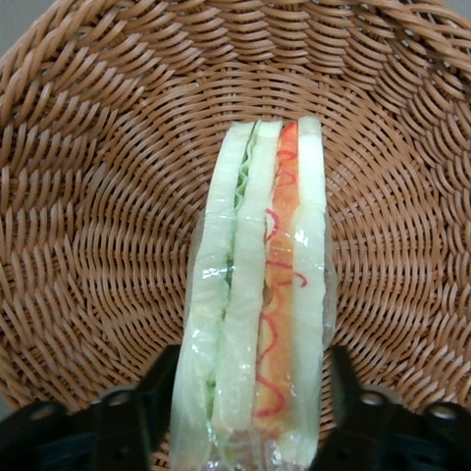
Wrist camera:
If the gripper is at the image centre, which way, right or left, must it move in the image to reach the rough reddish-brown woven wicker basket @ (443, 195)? right
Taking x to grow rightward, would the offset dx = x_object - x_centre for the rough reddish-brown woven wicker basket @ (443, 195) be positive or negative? positive
